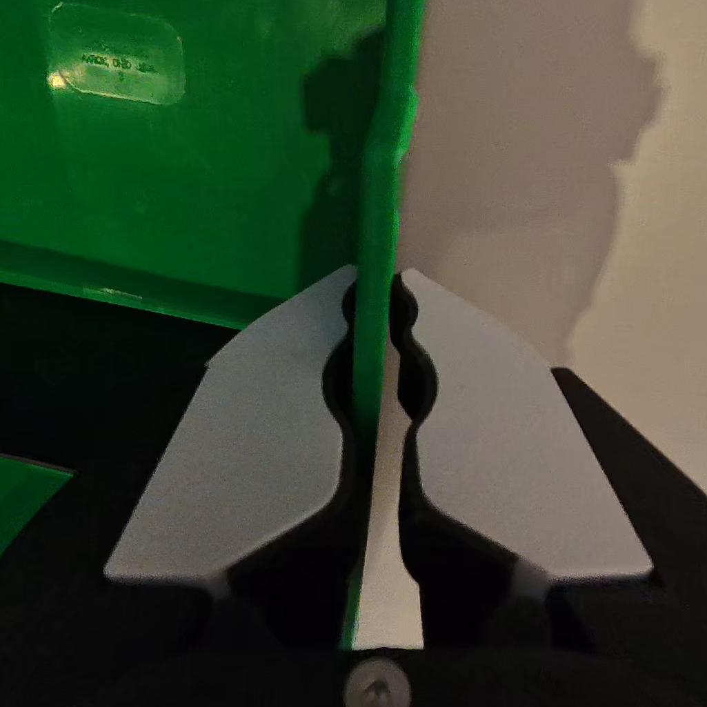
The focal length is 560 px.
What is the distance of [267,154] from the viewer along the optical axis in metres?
0.171

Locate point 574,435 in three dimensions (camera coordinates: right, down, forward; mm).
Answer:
(33, 12, 82)

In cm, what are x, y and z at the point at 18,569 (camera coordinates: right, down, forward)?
(-3.9, 2.4, 7.0)

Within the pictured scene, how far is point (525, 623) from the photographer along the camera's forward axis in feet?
0.199

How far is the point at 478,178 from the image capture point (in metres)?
0.163

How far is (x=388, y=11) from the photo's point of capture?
8.2 centimetres

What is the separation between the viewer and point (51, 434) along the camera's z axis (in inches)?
6.75

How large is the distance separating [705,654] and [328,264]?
0.498 ft

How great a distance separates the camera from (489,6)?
13.6cm

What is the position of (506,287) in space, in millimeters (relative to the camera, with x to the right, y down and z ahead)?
(52, -23, 183)

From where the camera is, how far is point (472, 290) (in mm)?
187

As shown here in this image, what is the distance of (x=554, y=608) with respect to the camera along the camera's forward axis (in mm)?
63

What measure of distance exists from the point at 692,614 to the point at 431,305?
0.066 metres

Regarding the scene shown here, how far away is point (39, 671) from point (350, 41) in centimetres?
14.7

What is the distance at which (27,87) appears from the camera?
0.584ft

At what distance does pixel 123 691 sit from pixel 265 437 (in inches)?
1.42
